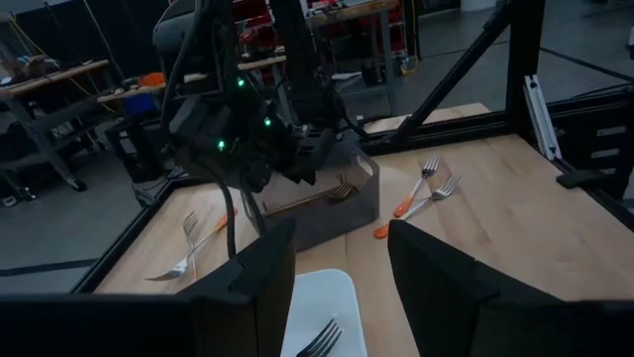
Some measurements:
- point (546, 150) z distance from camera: 0.52 meters
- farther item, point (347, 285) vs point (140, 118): point (140, 118)
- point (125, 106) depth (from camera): 2.95 meters
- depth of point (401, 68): 3.60 meters
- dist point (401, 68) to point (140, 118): 2.72 meters
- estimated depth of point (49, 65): 3.21 meters
